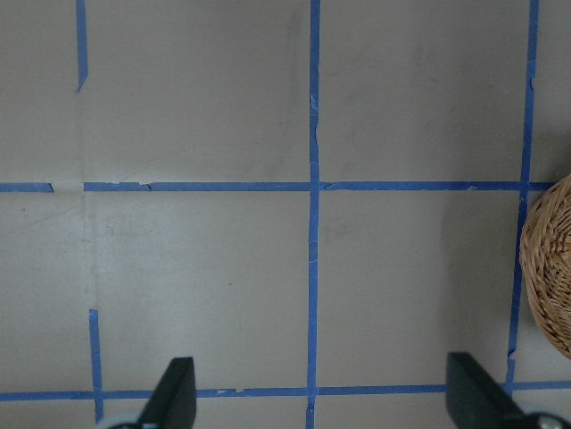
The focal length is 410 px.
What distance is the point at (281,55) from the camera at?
43.8 centimetres
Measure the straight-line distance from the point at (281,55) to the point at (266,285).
25.0 centimetres
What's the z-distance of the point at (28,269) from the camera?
45.6 centimetres
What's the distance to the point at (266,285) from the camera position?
46.8 centimetres
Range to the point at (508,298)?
48.1 centimetres
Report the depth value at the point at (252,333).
47.4 centimetres
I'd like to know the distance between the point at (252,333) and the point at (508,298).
30.0 centimetres
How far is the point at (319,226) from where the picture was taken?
46.2 centimetres
